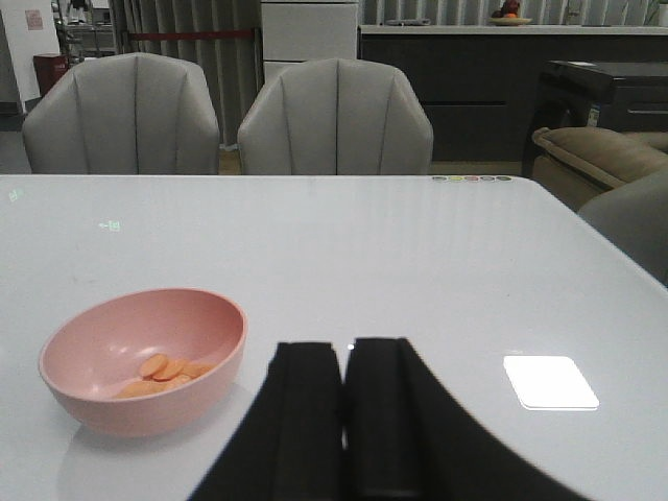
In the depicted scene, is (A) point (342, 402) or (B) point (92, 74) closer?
(A) point (342, 402)

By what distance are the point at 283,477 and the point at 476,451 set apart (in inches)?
1.10

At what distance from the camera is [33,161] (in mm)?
1264

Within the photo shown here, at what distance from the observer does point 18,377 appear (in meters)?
0.408

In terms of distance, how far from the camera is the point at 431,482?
0.072 m

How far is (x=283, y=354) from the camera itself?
4.17 inches

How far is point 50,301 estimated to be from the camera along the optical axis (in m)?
0.518

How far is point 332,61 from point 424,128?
1.071 feet

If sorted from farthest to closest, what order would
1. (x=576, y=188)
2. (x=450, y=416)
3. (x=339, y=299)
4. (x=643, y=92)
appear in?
(x=643, y=92) → (x=576, y=188) → (x=339, y=299) → (x=450, y=416)

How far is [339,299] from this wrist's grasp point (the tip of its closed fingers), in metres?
0.409

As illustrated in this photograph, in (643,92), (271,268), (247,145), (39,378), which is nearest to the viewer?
(39,378)

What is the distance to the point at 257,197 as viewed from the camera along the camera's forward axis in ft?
2.662

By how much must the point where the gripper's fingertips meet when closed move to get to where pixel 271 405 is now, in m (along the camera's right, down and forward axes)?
(-0.013, -0.004, -0.029)

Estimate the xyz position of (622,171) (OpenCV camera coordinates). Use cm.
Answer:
(69.8, -16.1, 124.1)

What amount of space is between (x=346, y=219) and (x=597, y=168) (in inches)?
35.67

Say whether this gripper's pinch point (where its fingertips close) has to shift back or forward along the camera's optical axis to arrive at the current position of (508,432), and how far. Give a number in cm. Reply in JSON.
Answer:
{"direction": "forward", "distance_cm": 24.2}

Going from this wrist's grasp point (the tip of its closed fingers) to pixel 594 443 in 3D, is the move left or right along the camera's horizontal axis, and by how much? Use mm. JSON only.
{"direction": "right", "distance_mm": 176}

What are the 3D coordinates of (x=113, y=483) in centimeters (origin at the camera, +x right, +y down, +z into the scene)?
(-13.3, 15.0, 31.8)

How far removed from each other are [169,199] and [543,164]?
3.919 ft

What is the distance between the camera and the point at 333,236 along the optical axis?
2.209ft

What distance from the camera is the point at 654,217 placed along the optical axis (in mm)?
685

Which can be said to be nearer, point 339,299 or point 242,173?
point 339,299

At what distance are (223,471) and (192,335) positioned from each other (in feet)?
1.181

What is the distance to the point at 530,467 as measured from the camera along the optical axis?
0.238 ft

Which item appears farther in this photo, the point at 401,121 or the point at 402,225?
the point at 401,121

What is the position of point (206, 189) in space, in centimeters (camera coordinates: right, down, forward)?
(-20.5, -8.1, 84.8)

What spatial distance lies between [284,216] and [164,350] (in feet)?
1.154
